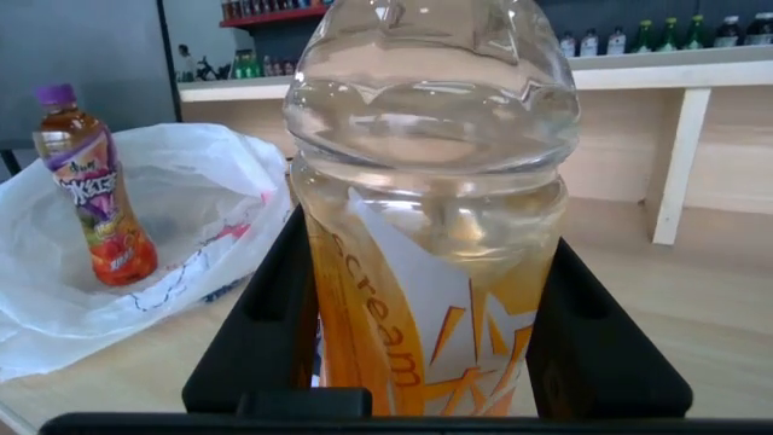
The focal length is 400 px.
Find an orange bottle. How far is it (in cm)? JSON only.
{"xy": [74, 139], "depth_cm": 39.9}
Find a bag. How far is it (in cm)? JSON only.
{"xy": [202, 170], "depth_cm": 53.9}
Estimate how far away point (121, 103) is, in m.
0.686
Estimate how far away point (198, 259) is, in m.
0.391
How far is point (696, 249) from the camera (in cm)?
39.6
